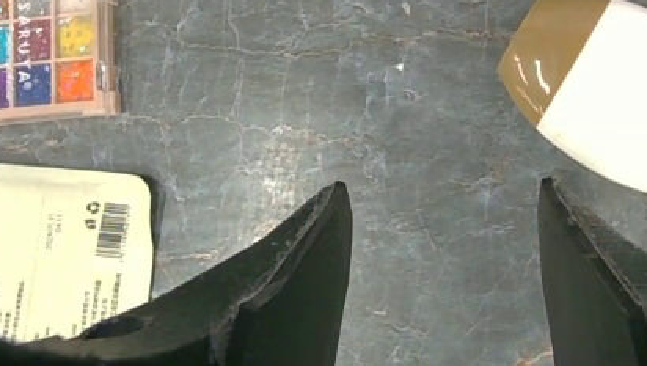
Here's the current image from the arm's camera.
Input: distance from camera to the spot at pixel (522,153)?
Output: I'd say 25.6 centimeters.
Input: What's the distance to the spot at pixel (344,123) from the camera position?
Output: Depth: 27.7 centimeters.
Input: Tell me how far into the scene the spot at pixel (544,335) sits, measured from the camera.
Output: Depth: 25.3 centimeters.
